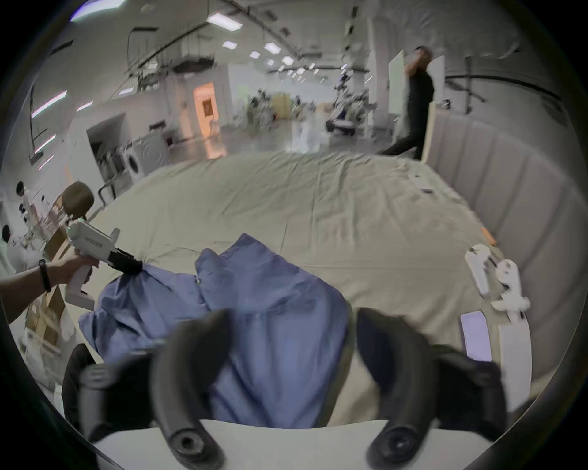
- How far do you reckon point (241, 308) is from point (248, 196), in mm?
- Somewhere around 386 millimeters.
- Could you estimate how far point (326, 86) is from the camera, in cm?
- 478.1 centimeters or so.
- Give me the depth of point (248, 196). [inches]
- 21.1 inches, roughly.
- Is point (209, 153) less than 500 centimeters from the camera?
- yep
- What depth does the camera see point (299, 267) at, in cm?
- Roughly 31.8 centimeters.
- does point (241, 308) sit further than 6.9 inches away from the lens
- yep
